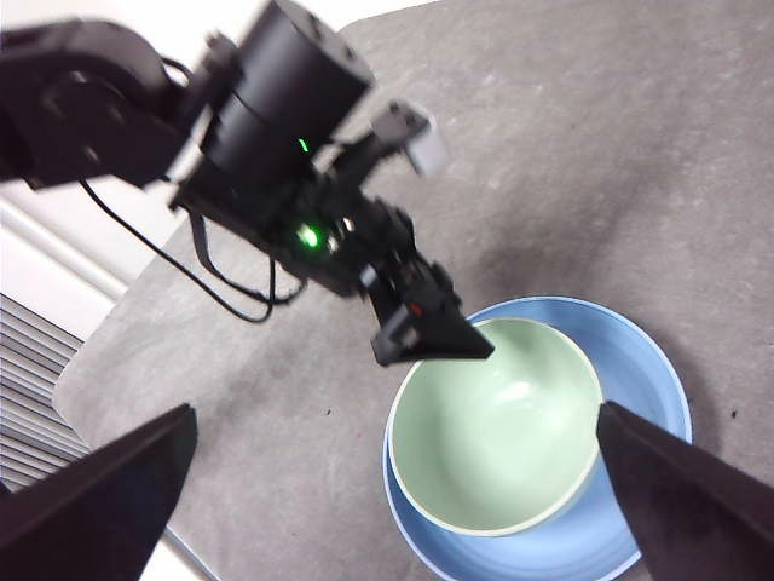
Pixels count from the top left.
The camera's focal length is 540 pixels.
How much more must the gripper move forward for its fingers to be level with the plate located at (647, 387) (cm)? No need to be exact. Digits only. 19
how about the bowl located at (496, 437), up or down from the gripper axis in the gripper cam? down
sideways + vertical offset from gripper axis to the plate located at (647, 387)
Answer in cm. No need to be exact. right 16, then down 11
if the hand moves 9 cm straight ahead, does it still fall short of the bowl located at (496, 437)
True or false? True
